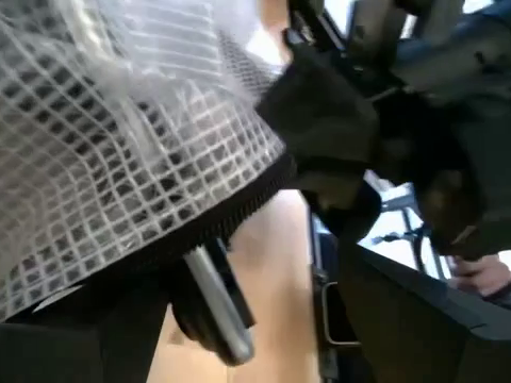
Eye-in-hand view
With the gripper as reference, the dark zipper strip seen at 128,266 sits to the left.
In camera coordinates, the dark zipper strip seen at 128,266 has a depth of 7 centimeters.
